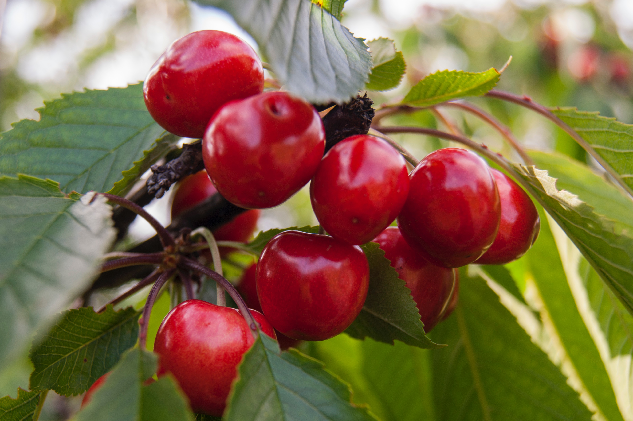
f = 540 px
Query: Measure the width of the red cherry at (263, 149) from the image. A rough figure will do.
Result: My estimate is 21 millimetres.
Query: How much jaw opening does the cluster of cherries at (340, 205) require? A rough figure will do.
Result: I'd estimate 75 millimetres.
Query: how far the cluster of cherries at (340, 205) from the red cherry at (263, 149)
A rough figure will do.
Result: I get 17 millimetres.
